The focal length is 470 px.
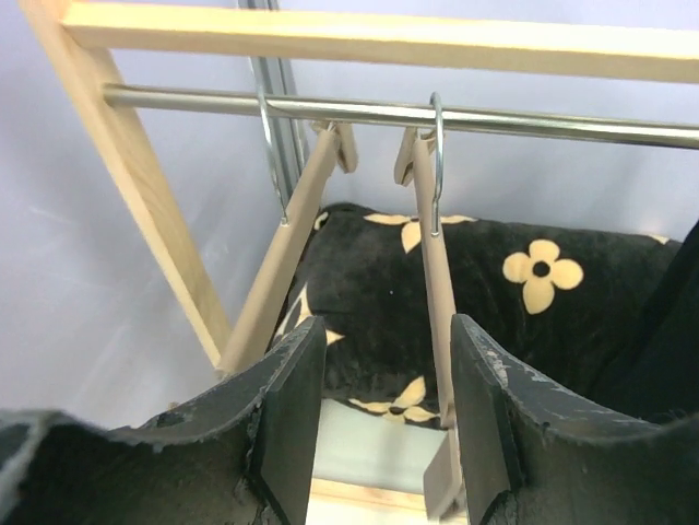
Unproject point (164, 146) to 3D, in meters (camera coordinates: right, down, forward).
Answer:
(-0.159, -0.101, 0.424)

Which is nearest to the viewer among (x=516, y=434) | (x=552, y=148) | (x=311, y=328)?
(x=516, y=434)

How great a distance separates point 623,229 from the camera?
26.76 inches

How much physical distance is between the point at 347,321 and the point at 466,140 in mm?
297

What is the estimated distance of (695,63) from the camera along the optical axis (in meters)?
0.153

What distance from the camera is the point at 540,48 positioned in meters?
0.166

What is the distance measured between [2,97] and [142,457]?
307 mm

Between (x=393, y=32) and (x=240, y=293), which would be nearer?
(x=393, y=32)

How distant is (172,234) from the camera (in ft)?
0.976

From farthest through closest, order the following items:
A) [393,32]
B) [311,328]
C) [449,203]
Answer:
[449,203] → [393,32] → [311,328]

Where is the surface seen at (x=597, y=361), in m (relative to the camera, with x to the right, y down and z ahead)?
(0.298, 0.119, 0.539)

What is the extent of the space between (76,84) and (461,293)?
0.460 m

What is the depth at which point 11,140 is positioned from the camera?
0.940 feet

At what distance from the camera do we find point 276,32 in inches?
7.33

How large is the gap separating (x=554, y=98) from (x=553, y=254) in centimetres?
19.5

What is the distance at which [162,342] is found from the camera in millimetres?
450

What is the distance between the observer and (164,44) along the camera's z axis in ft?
0.670

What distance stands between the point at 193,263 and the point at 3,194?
109 mm

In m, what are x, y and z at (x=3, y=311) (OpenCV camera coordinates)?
(-0.203, 0.029, 0.296)

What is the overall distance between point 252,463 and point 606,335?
56.6 cm

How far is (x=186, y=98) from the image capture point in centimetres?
22.4

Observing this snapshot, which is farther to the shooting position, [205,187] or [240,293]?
[240,293]

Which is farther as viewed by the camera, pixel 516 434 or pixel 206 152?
pixel 206 152
